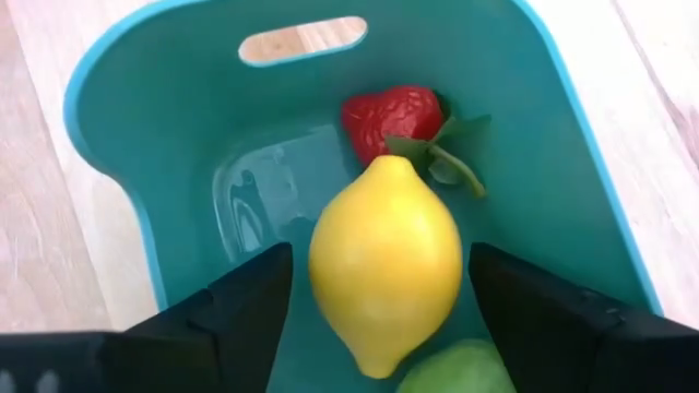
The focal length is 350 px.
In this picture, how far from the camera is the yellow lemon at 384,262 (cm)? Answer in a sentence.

The yellow lemon at 384,262 appears at a camera distance of 8.5cm.

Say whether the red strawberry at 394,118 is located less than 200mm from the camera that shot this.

Yes

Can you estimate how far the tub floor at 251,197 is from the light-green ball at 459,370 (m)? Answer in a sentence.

Going straight from the light-green ball at 459,370 to the tub floor at 251,197 covers 0.083m.

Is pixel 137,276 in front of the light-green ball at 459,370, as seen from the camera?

No

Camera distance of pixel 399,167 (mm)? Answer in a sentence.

The depth of pixel 399,167 is 94mm.

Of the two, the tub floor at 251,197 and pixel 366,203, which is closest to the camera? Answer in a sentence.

The tub floor at 251,197 and pixel 366,203 differ in depth, and the closer of them is pixel 366,203.

